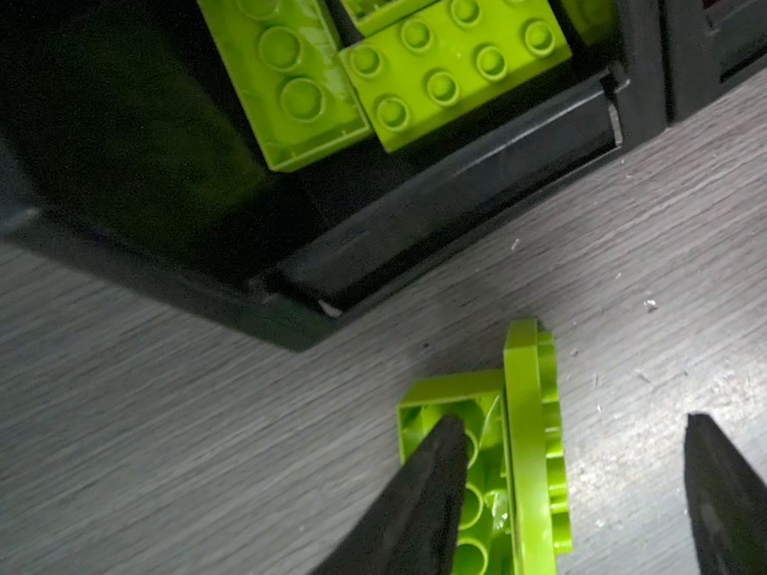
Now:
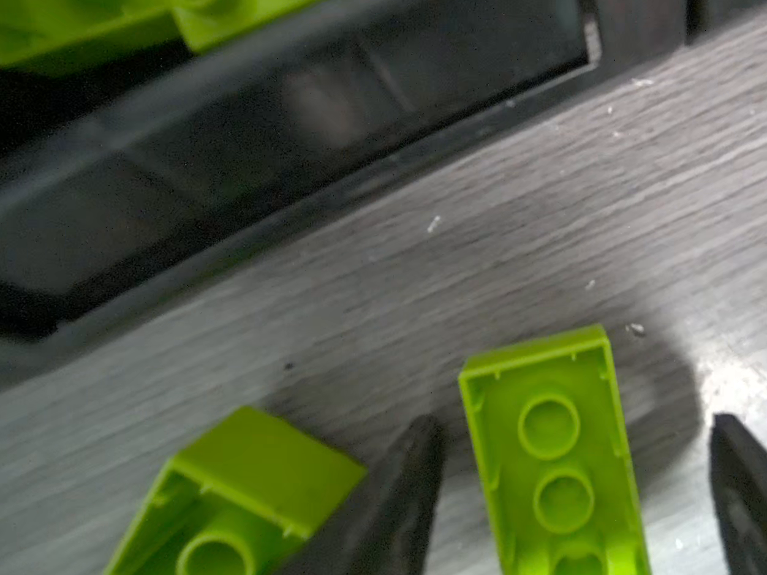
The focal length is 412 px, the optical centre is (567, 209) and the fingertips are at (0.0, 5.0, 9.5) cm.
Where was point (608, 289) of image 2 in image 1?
[630, 278]
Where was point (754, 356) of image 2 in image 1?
[730, 316]
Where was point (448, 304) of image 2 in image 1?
[527, 296]
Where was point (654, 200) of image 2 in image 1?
[656, 217]
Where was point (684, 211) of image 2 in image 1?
[676, 223]
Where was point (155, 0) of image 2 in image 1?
[353, 123]
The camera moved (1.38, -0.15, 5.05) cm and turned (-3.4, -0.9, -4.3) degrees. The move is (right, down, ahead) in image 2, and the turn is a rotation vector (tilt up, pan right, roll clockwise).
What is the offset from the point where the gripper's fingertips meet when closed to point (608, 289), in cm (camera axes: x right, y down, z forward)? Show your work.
Match in image 1: (630, 278)
Lens distortion: small
Without the rotation = (630, 278) rotated by (3.4, 0.9, 4.3) degrees = (632, 258)
Shift in y = 258 - 289 = -31 px
Pixels from centre = 258 - 209 = 49 px
Depth = (focal length * move down - pixels from centre * move ahead) / shift = (412 * (-0.15) - 49 * 5.05) / (-31) = (-61.8 - 247.45) / (-31) = -309.25 / (-31) = 10.0 cm
Right of the camera = (x - centre x) * depth / focal length = (608 - 567) * 10.0 / 412 = 1.0 cm
Down from the camera = (y - centre y) * depth / focal length = (289 - 209) * 10.0 / 412 = 1.9 cm
Offset = (right, down, depth) - fingertips = (1.0, 1.9, 10.0) - (0.0, 5.0, 9.5) = (1.0, -3.1, 0.5) cm
Would closing now pinch that exact spot? no
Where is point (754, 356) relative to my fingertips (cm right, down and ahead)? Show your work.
Match in image 1: (730, 316)
Lens distortion: small
Without the rotation = (730, 316) rotated by (3.4, 0.9, 4.3) degrees = (728, 303)
Shift in y = 303 - 356 = -53 px
Pixels from centre = 303 - 209 = 94 px
Depth = (focal length * move down - pixels from centre * move ahead) / shift = (412 * (-0.15) - 94 * 5.05) / (-53) = (-61.8 - 474.7) / (-53) = -536.5 / (-53) = 10.1 cm
Right of the camera ~ 4.6 cm
Down from the camera ~ 3.4 cm
Offset = (right, down, depth) - fingertips = (4.6, 3.4, 10.1) - (0.0, 5.0, 9.5) = (4.6, -1.6, 0.6) cm
Would closing now pinch that exact spot? maybe
